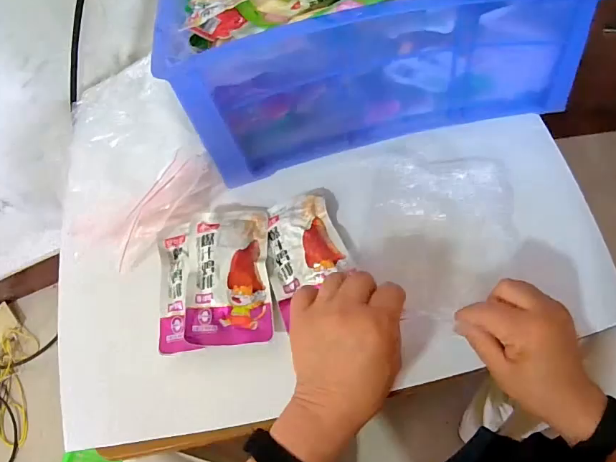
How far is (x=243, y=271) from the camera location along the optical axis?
420 mm

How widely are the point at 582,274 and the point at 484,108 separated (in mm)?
213

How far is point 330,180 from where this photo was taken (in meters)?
0.463

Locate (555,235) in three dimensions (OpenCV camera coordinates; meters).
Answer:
(0.246, -0.004, 0.395)

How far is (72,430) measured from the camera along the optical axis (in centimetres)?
39.1

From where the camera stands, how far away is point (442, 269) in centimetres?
39.6

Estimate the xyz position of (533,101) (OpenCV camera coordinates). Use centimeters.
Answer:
(25.8, -16.4, 46.0)

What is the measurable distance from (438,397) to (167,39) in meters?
0.779

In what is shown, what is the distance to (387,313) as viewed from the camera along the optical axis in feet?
0.944

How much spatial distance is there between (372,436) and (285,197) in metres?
0.570

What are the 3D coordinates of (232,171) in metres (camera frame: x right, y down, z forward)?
(-0.078, -0.063, 0.450)

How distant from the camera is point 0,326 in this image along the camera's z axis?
3.412 ft

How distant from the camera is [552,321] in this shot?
0.277 metres

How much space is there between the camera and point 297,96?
41.2 centimetres

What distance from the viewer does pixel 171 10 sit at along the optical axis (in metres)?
0.387
